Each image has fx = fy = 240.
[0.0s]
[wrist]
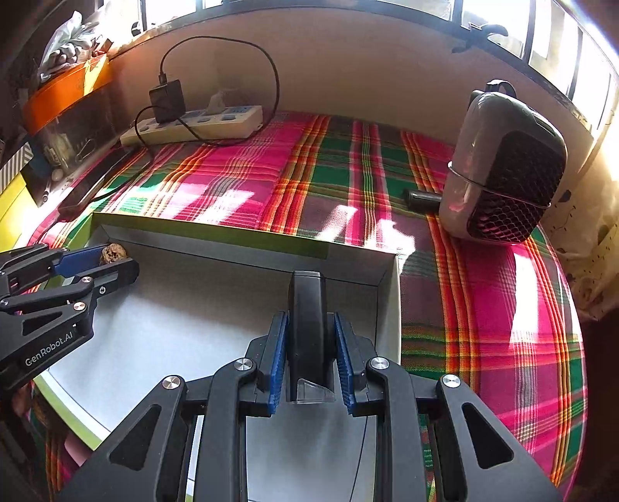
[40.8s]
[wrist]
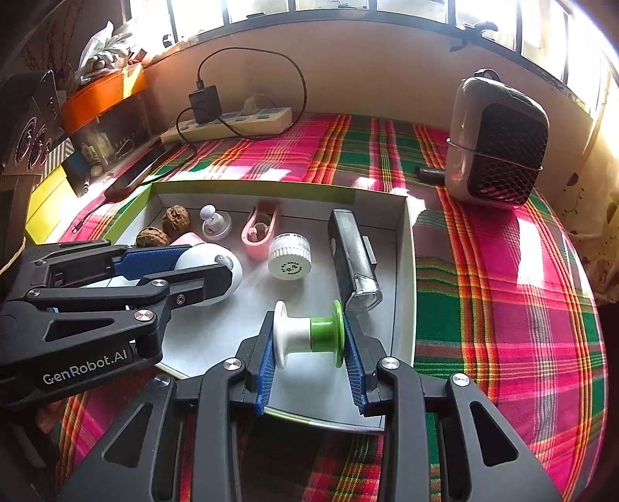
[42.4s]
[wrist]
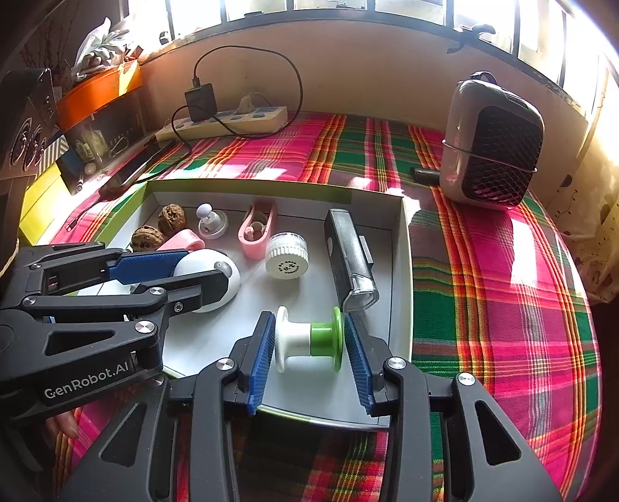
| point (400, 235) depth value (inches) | 5.9 |
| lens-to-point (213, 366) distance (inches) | 2.9 |
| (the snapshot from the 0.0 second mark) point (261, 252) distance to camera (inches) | 5.5 |
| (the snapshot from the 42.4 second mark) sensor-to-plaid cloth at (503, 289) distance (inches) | 5.7 |
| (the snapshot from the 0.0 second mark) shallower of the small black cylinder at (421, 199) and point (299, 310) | point (299, 310) |
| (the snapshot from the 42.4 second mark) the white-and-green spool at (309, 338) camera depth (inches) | 4.0 |
